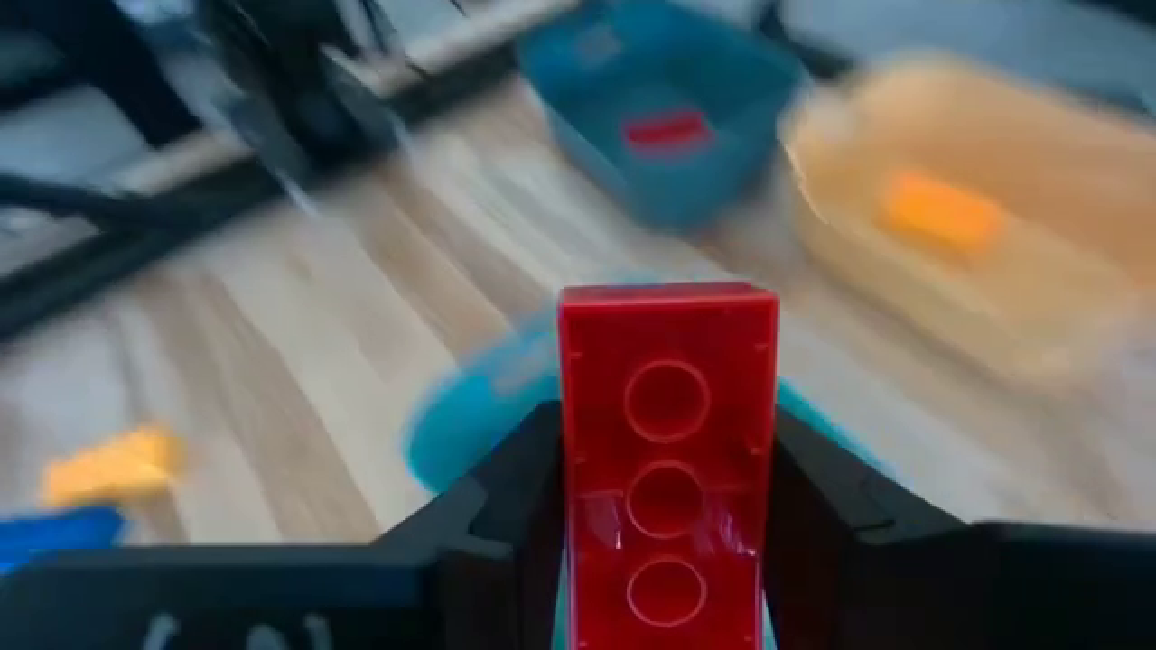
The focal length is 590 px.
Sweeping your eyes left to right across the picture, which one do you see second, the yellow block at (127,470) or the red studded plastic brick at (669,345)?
The red studded plastic brick
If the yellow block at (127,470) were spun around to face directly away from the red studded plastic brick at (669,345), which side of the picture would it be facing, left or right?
Left
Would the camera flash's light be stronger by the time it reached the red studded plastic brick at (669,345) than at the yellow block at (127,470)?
Yes
